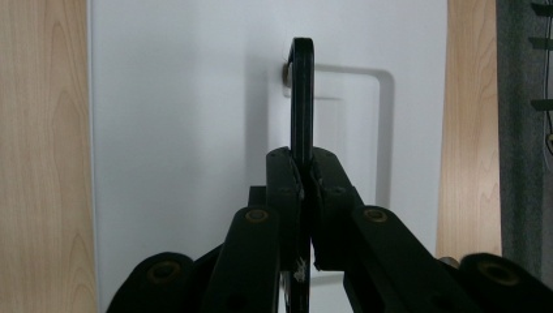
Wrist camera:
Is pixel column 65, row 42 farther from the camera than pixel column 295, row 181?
Yep.

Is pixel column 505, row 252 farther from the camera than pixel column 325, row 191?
Yep.

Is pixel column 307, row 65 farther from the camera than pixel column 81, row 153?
Nope.

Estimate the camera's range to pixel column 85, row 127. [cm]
About 25.2 centimetres.

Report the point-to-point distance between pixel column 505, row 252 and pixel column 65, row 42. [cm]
About 152.8 centimetres.

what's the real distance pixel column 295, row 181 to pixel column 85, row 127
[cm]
About 24.5 centimetres.

